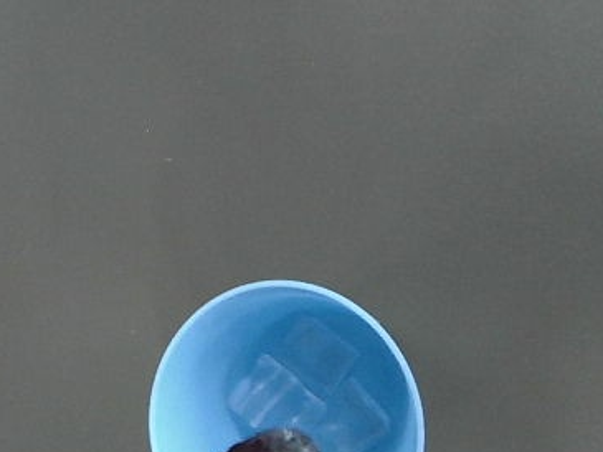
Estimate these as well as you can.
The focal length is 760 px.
the spot at pixel [73, 169] depth estimate (m): 0.318
distance camera to the spot at pixel [324, 434] (m): 0.283
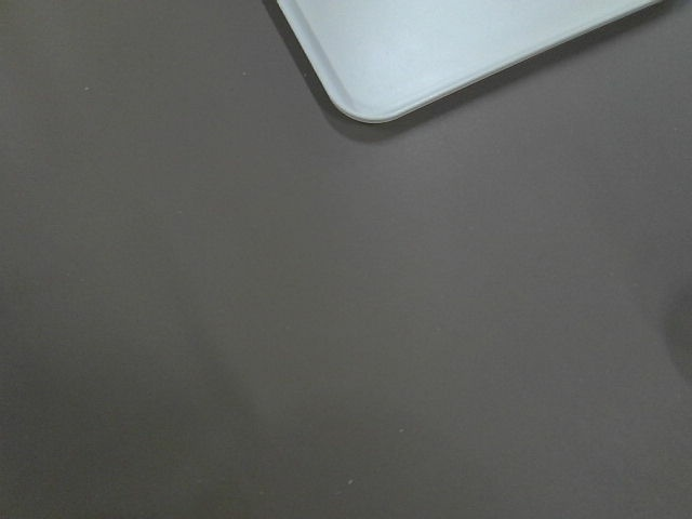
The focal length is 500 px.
the spot at pixel [619, 427] depth estimate (m): 0.301
distance camera to the spot at pixel [414, 30] (m): 0.357
